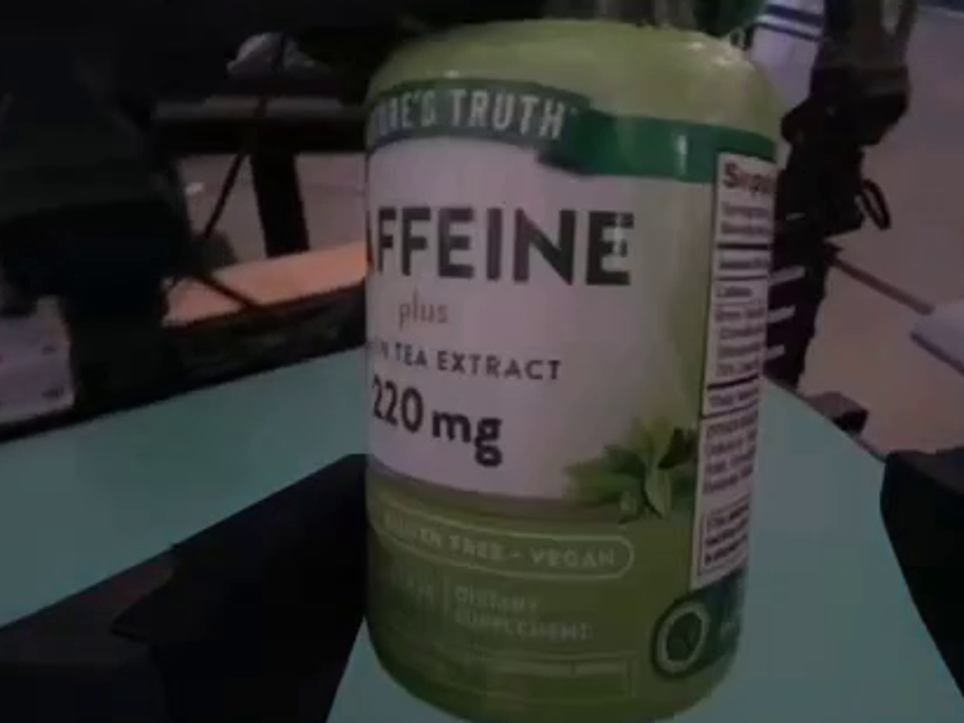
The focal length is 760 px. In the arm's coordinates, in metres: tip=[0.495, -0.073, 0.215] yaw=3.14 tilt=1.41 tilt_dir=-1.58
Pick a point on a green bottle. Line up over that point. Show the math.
Green bottle: at (574, 125)
Going straight down, the gripper lands at: (638, 489)
Error right in the picture ~ -0.009 m
Error up in the picture ~ -0.011 m (measured in the arm's xy plane; from this camera angle, the point appears above the landing spot)
Picture right, in the arm's axes = (cos(yaw), sin(yaw)) = (cos(3.14), sin(3.14)) = (-1.000, 0.002)
Picture up, in the arm's axes = (-sin(yaw), cos(yaw)) = (-0.002, -1.000)
Move = error right * picture right + error up * picture up = -0.009 * (-1.000, 0.002) + (-0.011) * (-0.002, -1.000) = (0.009, 0.011) m
Target = tip + move = (0.495, -0.073) + (0.009, 0.011) = (0.504, -0.062) m
Distance to move = sqrt(0.009**2 + 0.011**2) = 0.014 m
Lined up already (within 0.02 m)? 0.014 < 0.02, so yes
